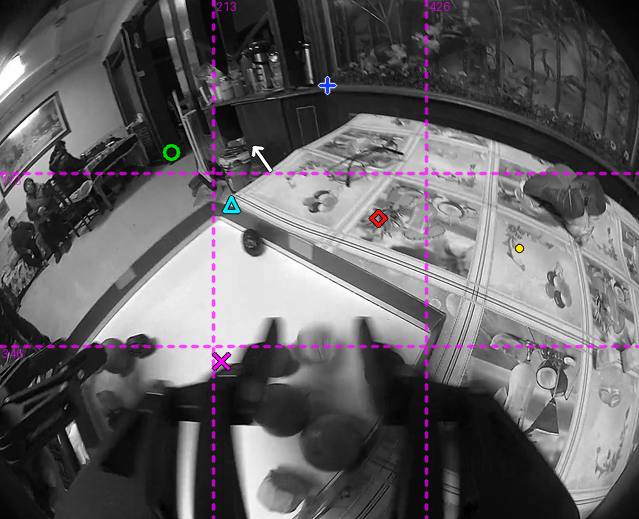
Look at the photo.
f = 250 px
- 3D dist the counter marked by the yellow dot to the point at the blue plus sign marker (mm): 1311
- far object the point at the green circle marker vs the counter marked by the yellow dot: point at the green circle marker
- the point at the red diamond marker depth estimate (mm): 254
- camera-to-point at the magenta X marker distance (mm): 160
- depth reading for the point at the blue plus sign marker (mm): 1083
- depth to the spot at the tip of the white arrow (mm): 1487
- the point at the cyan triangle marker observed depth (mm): 293
